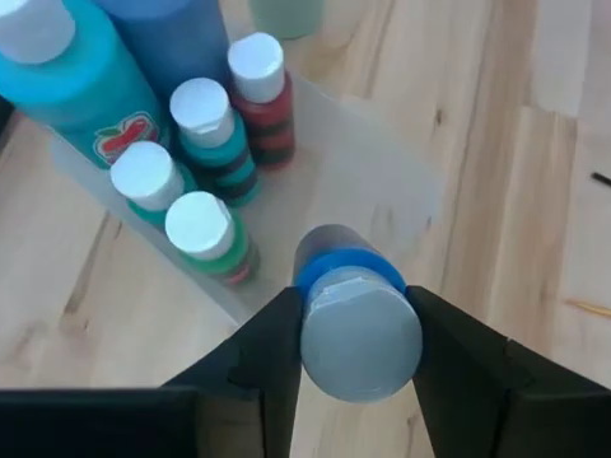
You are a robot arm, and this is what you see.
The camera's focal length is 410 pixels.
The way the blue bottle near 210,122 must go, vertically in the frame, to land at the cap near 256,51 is up.
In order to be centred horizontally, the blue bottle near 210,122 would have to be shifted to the right.
